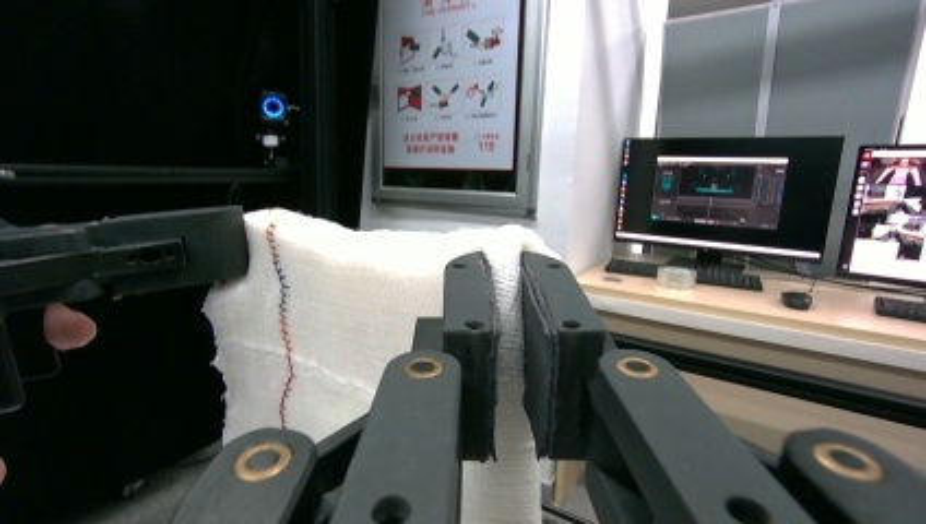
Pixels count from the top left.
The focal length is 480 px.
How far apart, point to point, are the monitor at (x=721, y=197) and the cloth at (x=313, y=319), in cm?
approx. 158 cm
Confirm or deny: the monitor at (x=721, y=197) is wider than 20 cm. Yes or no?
yes
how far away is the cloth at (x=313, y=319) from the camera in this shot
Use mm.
approx. 162 mm
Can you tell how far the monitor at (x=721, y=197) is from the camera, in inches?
approx. 58 in
